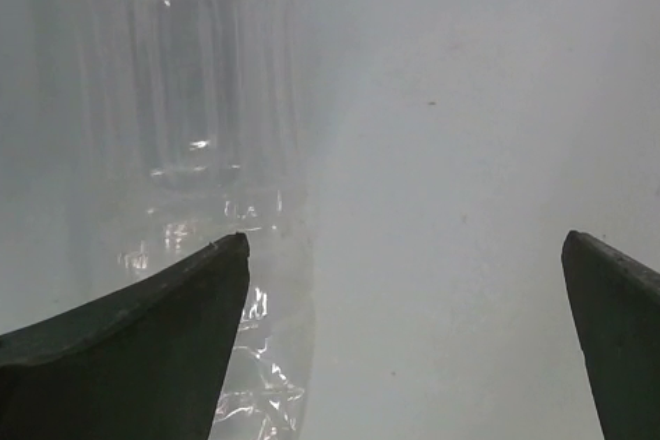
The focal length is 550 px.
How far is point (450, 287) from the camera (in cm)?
24.9
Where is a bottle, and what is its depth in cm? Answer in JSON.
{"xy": [183, 14], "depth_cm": 18.4}
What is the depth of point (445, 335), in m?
0.252
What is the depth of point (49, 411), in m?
0.070
